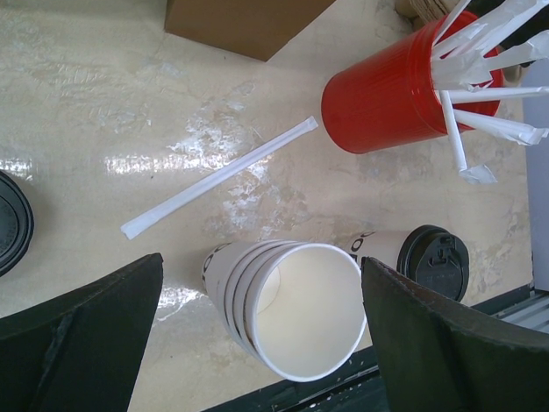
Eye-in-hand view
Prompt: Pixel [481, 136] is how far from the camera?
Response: 553 mm

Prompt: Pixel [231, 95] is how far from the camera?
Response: 363 mm

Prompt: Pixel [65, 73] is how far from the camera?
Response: 295 mm

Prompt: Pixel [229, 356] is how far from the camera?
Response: 360 mm

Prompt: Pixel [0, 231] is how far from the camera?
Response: 255 mm

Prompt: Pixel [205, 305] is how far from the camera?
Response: 349 mm

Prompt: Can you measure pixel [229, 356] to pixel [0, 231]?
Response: 235 mm

